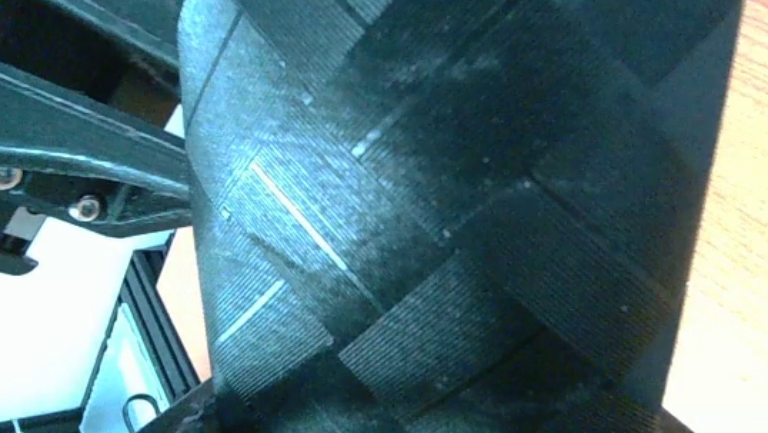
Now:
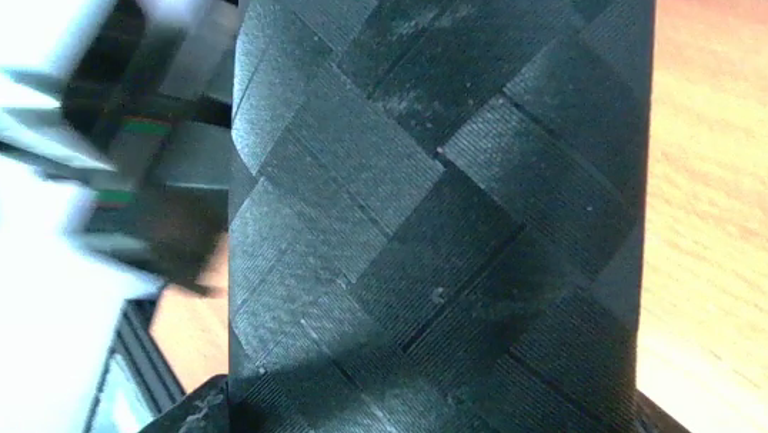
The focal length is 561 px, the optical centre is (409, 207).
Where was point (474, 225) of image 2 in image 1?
moved
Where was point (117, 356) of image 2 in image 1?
[124, 305]
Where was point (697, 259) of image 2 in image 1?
[742, 314]
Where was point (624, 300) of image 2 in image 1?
moved
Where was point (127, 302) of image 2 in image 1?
[136, 252]
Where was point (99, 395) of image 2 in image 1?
[106, 341]
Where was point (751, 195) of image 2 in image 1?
out of view
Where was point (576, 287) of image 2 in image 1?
moved
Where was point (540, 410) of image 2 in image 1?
moved
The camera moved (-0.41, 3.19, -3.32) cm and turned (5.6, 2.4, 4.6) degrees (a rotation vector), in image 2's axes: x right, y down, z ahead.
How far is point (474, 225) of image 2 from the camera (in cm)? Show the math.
Match in image 1: it moved, so can't triangulate
Depth by eye ≈ 6.5 cm
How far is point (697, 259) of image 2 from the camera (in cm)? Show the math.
Match in image 1: (742, 314)
Lens distortion: small
With the camera's turn undone = (742, 314) rotated by (-5.6, -2.4, -4.6) degrees = (727, 342)
Parallax in y = 342 − 259 = 83 px
Pixels from centre = 342 − 207 = 135 px
Depth = (focal length × move down − pixels from centre × move ahead) / parallax = (561 × 3.19 − 135 × (-3.32)) / 83 = (1789.59 − (-448.2)) / 83 = 2237.79 / 83 = 27.0 cm
